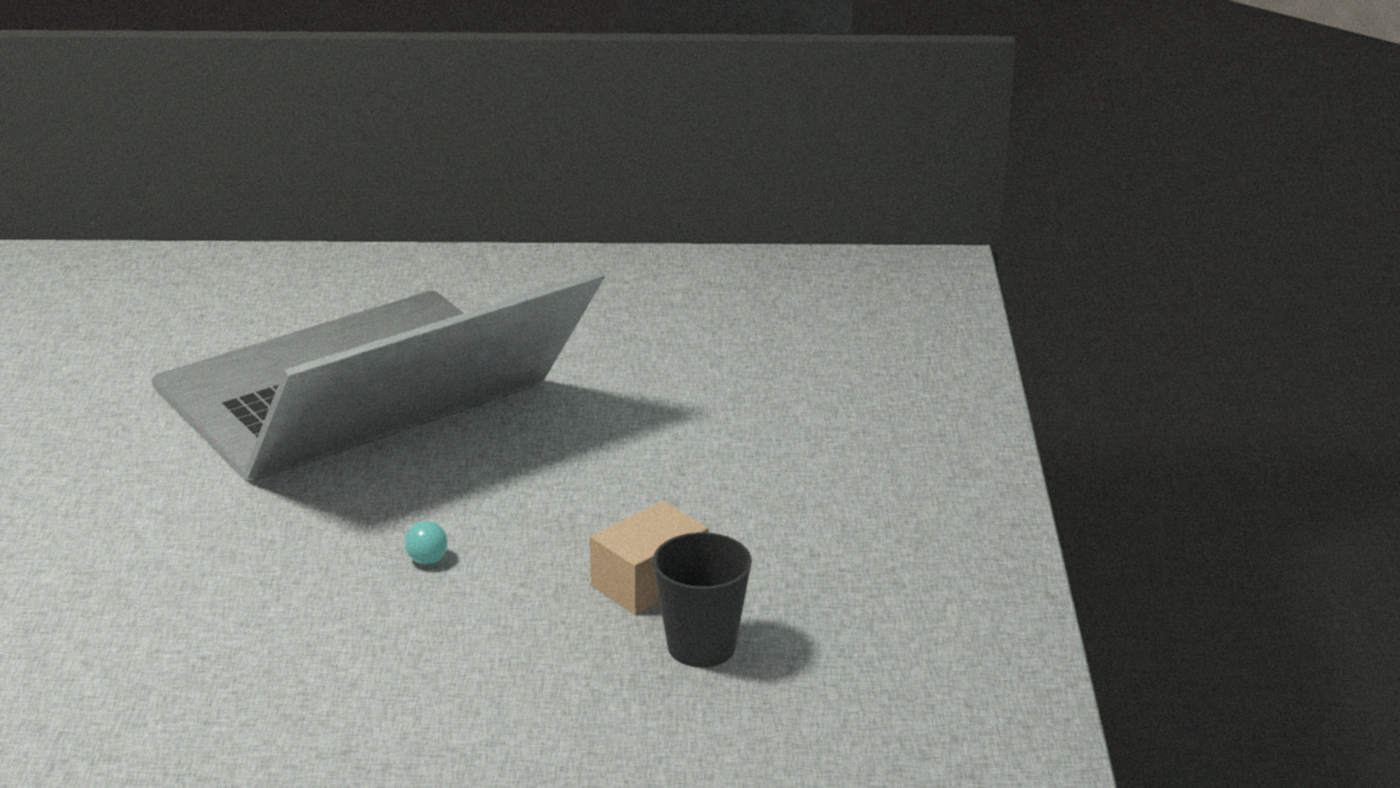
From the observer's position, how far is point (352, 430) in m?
2.313

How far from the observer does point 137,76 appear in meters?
2.633

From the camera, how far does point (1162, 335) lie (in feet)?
12.574

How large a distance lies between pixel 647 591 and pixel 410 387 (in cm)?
34.7

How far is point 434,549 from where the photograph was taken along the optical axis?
215.5 cm

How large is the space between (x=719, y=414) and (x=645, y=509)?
27.5 centimetres

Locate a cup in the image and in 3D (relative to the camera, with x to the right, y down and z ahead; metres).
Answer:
[702,595], at (0.002, 0.170, 1.992)

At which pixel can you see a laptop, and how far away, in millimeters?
(370, 374), 2209 millimeters

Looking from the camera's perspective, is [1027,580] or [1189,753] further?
[1189,753]

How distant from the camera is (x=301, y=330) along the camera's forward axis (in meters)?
2.531

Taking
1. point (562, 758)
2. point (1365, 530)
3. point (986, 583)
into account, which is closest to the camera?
point (562, 758)

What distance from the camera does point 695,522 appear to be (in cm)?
214.1

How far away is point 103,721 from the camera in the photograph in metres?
1.976

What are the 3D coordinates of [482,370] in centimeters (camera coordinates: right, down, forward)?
(-21.6, -2.3, 234.5)

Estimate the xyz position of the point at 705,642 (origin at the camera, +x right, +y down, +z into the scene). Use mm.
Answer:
(5, 213, 2026)

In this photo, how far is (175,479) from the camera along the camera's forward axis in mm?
2298

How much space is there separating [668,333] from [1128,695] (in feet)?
2.853

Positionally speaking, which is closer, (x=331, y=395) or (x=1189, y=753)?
(x=331, y=395)

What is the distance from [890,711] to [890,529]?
27.6 cm
